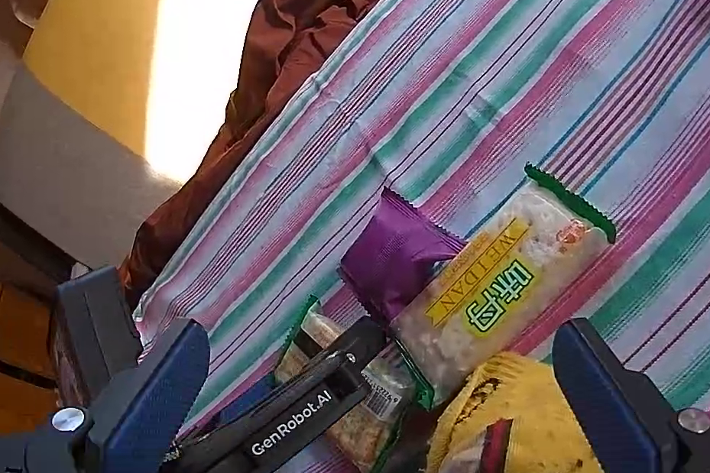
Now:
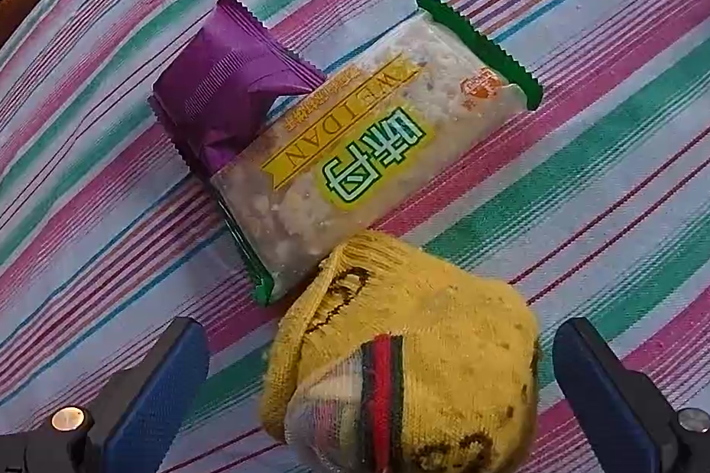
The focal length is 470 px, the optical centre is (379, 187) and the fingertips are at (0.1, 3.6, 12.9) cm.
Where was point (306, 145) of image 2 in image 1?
[454, 294]
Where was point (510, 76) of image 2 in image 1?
[593, 221]
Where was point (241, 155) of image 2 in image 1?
[410, 306]
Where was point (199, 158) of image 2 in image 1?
[381, 311]
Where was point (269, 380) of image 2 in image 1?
[430, 458]
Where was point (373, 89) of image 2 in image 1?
[497, 248]
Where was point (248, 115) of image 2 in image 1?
[414, 278]
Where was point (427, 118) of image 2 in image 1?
[535, 264]
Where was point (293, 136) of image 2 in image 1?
[444, 289]
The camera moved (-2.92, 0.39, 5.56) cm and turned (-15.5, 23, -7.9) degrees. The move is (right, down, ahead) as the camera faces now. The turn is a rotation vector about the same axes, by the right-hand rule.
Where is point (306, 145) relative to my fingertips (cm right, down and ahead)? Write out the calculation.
Match in image 1: (454, 294)
Lens distortion: small
Corrected for the turn = (454, 294) rotated by (15.5, -23, 7.9) degrees = (256, 161)
Parallax in x = 256 - 306 = -50 px
Pixels from centre = 256 - 379 = -123 px
Depth = (focal length · move right - pixels from centre · move ahead) / parallax = (470 · (-2.92) - (-123) · 5.56) / (-50) = (-1372.4 - (-683.88)) / (-50) = -688.52 / (-50) = 13.8 cm
Right of the camera = (x - centre x) · depth / focal length = (306 - 379) · 13.8 / 470 = -2.1 cm
Down from the camera = (y - centre y) · depth / focal length = (145 - 187) · 13.8 / 470 = -1.2 cm
Offset = (right, down, depth) - fingertips = (-2.1, -1.2, 13.8) - (0.1, 3.6, 12.9) = (-2.2, -4.8, 0.9) cm
Between the fingers? no
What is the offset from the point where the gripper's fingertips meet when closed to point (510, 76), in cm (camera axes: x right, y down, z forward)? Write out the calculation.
Match in image 1: (593, 221)
Lens distortion: too large to triangulate
Estimated depth ≈ 13.8 cm
Right of the camera ≈ 4.0 cm
Down from the camera ≈ -3.4 cm
Offset = (right, down, depth) - fingertips = (4.0, -3.4, 13.8) - (0.1, 3.6, 12.9) = (3.9, -7.0, 0.9) cm
Between the fingers? no
